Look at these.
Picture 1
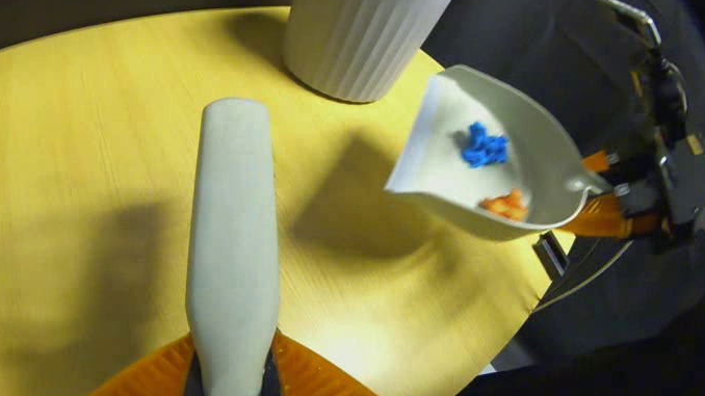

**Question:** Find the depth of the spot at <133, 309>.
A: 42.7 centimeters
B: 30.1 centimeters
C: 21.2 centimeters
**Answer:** C

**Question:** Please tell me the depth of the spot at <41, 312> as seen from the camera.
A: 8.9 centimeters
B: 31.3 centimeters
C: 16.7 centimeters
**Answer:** C

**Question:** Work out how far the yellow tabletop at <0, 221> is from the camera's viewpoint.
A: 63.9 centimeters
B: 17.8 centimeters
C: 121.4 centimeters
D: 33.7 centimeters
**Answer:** B

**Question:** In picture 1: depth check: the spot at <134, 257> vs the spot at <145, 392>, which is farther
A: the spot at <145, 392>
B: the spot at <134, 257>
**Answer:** B

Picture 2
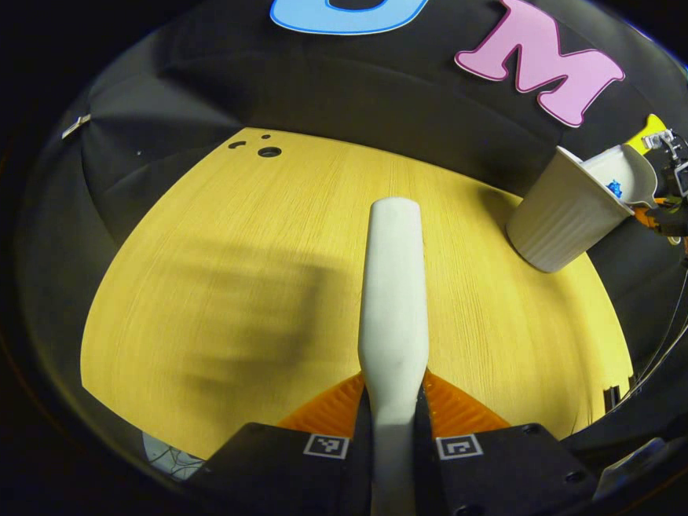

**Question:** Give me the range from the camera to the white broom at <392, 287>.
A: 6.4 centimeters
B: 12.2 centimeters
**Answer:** B

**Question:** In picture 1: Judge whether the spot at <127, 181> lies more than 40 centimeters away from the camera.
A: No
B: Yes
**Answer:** A

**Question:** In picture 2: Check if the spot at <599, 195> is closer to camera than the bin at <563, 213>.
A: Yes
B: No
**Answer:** A

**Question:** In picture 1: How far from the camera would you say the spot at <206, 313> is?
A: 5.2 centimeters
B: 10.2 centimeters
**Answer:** B

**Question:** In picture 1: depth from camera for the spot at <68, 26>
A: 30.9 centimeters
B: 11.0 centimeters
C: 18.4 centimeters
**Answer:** A

